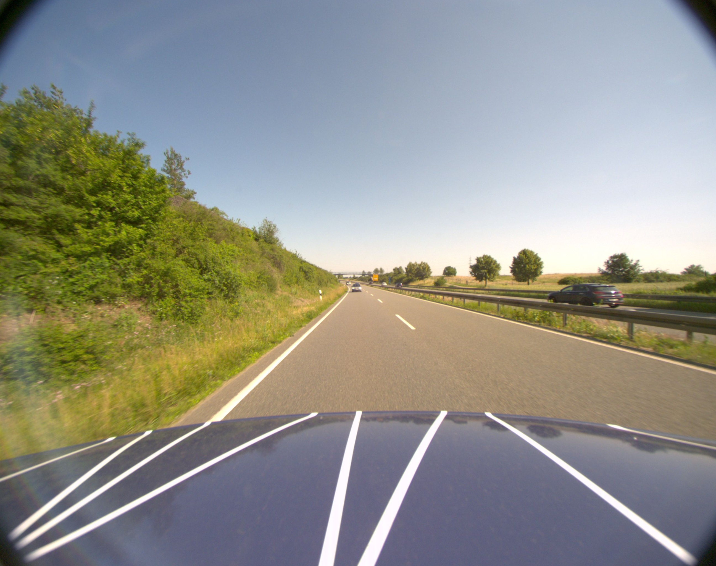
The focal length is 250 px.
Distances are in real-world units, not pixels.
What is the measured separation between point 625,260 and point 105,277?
8754cm

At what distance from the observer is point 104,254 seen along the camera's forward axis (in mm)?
6523

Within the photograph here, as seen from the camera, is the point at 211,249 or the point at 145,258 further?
the point at 211,249

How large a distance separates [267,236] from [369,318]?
24.6 m

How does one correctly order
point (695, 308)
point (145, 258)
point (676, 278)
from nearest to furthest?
point (145, 258), point (695, 308), point (676, 278)

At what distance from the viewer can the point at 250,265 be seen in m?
17.0

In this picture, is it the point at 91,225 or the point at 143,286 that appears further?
the point at 143,286

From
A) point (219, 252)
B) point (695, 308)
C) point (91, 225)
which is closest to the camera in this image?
point (91, 225)

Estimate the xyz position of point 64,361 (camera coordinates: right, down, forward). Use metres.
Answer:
(-4.80, 1.22, 4.09)

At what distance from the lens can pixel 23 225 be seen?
5.43 m

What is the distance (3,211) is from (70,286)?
1.95m

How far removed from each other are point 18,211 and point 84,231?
108 cm

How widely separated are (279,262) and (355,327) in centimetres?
1974

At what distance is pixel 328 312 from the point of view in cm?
1533

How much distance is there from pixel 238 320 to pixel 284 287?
12427 mm

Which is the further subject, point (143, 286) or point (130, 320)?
point (143, 286)

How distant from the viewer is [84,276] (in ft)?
19.8

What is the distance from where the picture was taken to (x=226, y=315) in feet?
31.0

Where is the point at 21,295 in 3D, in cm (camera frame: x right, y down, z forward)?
(-672, 19, 501)

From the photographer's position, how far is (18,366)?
3773mm

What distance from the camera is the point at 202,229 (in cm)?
1229

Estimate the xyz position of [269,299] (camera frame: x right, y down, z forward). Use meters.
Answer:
(-5.96, 0.88, 16.69)

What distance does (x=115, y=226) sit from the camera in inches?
288
